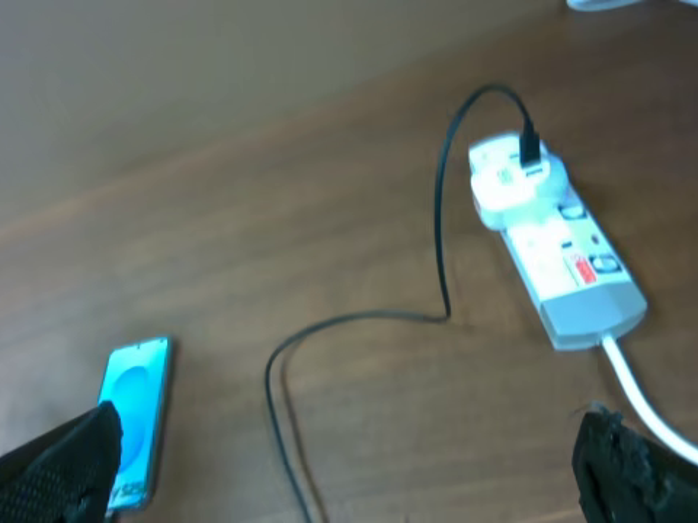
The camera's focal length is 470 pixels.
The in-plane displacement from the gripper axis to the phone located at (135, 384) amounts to 8 inches left and 8 inches down.
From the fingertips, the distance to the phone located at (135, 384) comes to 15 inches.
